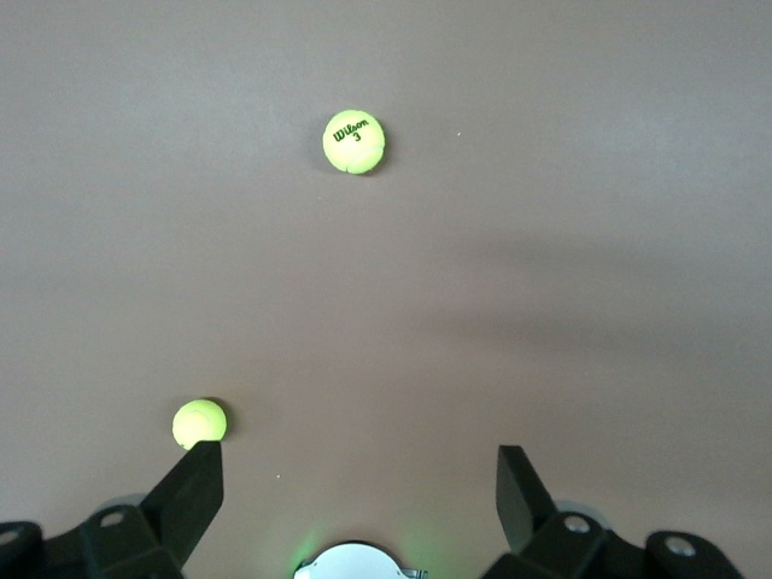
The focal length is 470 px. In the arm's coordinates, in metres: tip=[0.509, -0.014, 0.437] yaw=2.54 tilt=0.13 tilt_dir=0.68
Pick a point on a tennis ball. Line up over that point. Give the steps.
Tennis ball: pixel (352, 141)
Where the gripper would land: (394, 270)
Offset right in the image ≈ -0.041 m
Offset up in the image ≈ 0.153 m
Image right, in the arm's axes = (cos(yaw), sin(yaw)) = (cos(2.54), sin(2.54)) = (-0.824, 0.566)
Image up, in the arm's axes = (-sin(yaw), cos(yaw)) = (-0.566, -0.824)
Move = offset right · image right + offset up · image up = -0.041 · (-0.824, 0.566) + 0.153 · (-0.566, -0.824) = (-0.053, -0.149) m
Target = tip + move = (0.509, -0.014) + (-0.053, -0.149) = (0.456, -0.163) m
Distance to move = √((-0.053)² + (-0.149)²) = 0.158 m
Lined up before moving (within 0.02 m)? 0.158 ≥ 0.02, so no
